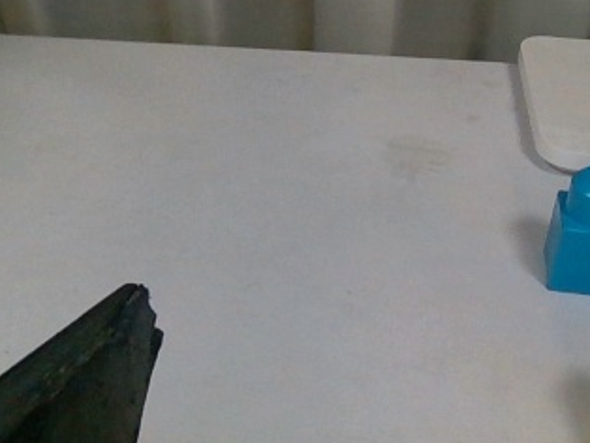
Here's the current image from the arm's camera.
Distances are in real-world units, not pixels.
What distance is there between pixel (512,83) and pixel (429,107)?
3.1 in
What distance is there between pixel (369,6) and pixel (17,171)?
12.0 in
What distance is there between pixel (151,184) and pixel (502,335)?
8.6 in
Is it pixel (502,335) or pixel (17,171) that's closer to the camera?
pixel (502,335)
Find the depth of pixel (512,83).
21.3 in
